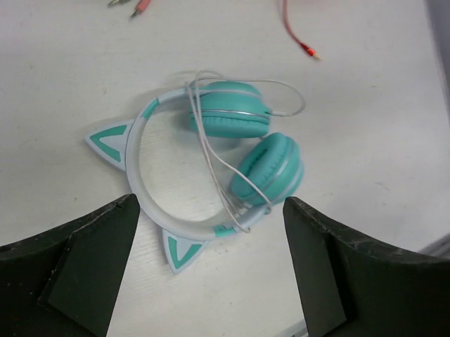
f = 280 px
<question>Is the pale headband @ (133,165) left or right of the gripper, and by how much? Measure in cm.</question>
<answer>9 cm left</answer>
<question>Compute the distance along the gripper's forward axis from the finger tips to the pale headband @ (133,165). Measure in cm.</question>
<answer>11 cm</answer>
